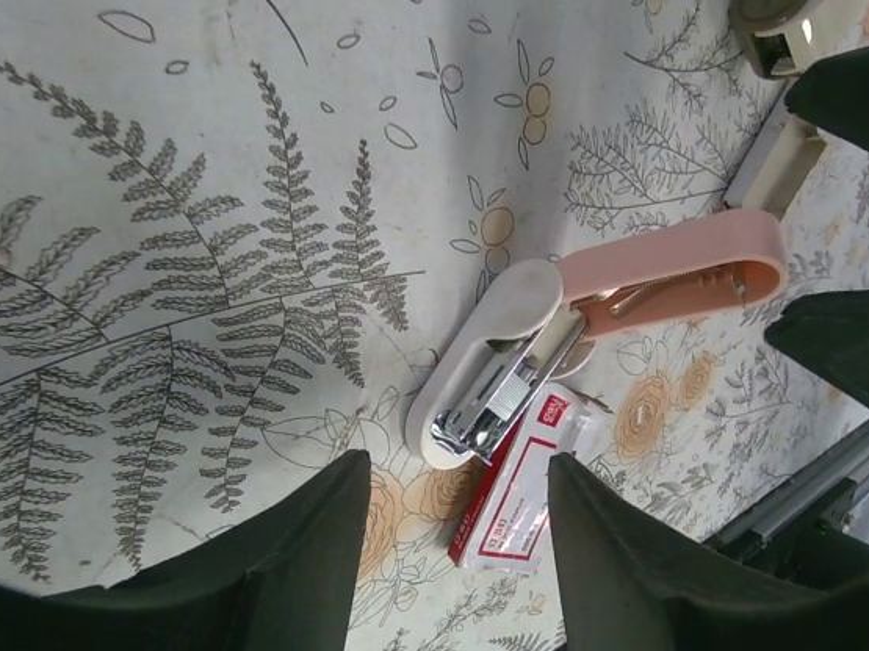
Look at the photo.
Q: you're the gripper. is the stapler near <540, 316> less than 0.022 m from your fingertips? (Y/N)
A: N.
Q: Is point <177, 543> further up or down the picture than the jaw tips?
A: Down.
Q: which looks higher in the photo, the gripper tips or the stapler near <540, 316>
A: The stapler near <540, 316>.
